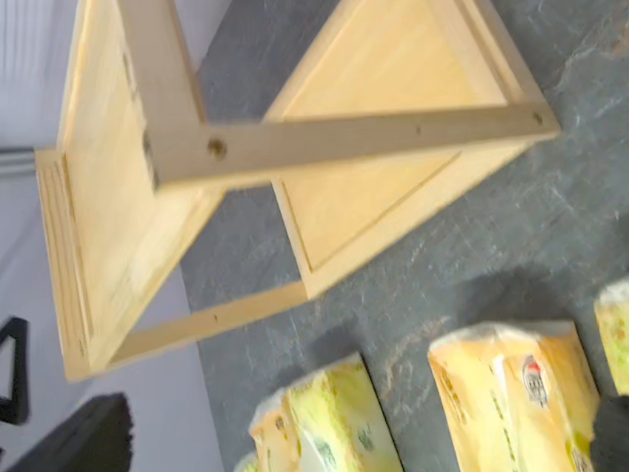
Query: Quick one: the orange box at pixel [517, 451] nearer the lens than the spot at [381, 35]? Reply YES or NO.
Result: YES.
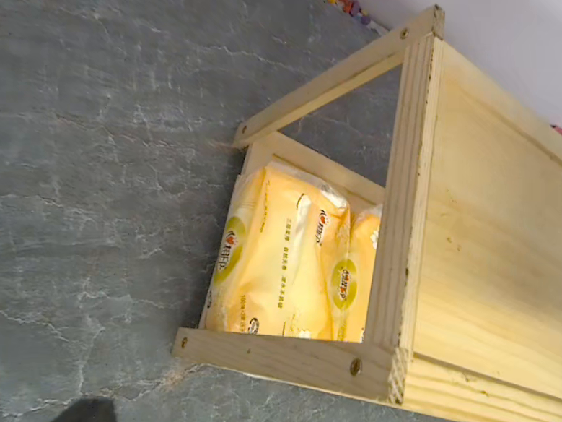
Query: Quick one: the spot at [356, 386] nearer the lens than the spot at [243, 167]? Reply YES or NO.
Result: YES.
